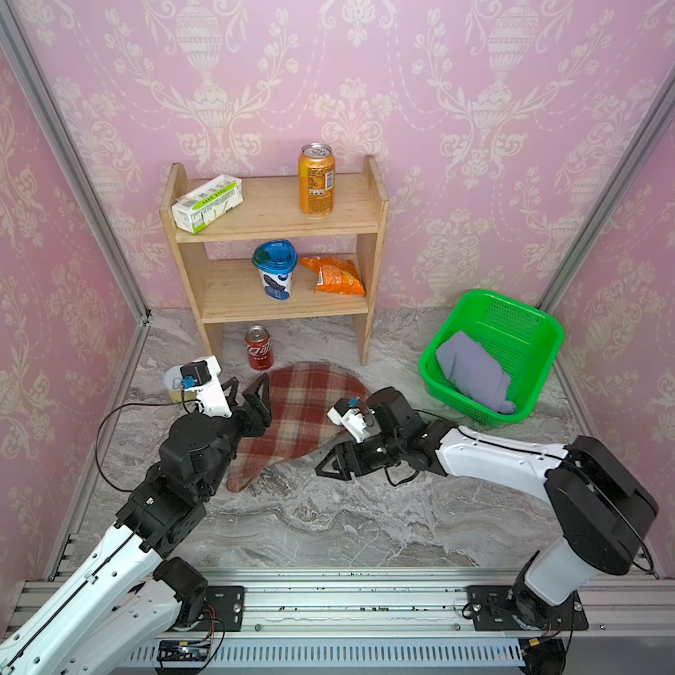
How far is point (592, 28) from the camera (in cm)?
73.0
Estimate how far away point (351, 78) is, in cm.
79.2
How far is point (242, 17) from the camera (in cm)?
72.3
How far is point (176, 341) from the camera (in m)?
1.17
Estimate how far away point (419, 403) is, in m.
1.03
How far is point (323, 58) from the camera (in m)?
0.77
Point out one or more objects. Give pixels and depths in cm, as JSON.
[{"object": "lavender skirt", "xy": [473, 370], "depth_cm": 99.6}, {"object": "small black circuit board", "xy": [169, 651], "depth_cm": 74.3}, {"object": "black power connector", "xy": [540, 655], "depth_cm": 74.2}, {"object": "wooden two-tier shelf", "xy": [221, 292], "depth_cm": 97.3}, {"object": "white green tissue box", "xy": [207, 203], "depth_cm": 74.7}, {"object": "orange snack bag", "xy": [334, 275], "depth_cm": 91.8}]
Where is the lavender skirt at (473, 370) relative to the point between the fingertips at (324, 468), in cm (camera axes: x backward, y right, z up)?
-17.1, 35.6, 18.5
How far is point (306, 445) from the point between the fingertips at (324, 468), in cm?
10.7
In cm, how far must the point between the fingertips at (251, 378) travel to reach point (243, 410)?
11.6
